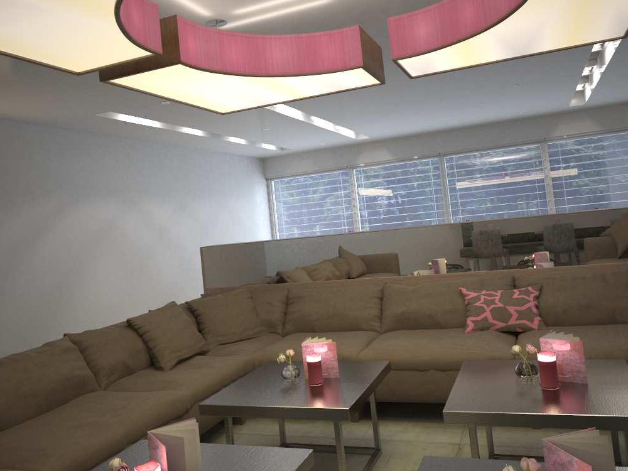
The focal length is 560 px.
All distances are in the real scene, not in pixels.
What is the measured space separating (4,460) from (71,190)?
4980 mm

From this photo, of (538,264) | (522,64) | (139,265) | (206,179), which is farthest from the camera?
(206,179)

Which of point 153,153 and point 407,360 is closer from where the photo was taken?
point 407,360

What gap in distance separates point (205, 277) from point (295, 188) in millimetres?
6999

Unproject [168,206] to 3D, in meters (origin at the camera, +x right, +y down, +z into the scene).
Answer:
(-2.16, -0.44, 8.23)

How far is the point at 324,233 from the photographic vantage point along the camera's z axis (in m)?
11.1

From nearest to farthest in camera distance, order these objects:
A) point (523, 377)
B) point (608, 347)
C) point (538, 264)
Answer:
point (523, 377)
point (608, 347)
point (538, 264)

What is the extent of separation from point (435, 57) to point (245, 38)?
995 millimetres

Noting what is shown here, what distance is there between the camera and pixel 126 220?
24.1 feet

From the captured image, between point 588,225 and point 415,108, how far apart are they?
14.6 ft

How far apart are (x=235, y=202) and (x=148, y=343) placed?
279 inches

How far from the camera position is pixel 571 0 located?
7.22ft

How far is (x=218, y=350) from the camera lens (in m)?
3.47

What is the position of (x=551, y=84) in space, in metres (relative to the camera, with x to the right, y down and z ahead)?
(2.94, -1.87, 6.75)

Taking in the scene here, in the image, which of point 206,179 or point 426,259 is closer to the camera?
point 426,259

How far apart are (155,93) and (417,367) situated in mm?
2028

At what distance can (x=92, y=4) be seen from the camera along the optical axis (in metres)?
1.79

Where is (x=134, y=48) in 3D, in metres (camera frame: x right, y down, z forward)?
(-0.74, -0.78, 2.25)

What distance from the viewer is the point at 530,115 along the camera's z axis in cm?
916

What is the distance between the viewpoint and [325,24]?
3.85 meters

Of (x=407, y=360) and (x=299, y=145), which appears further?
(x=299, y=145)

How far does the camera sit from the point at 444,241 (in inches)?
145

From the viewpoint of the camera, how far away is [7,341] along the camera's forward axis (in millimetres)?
5633
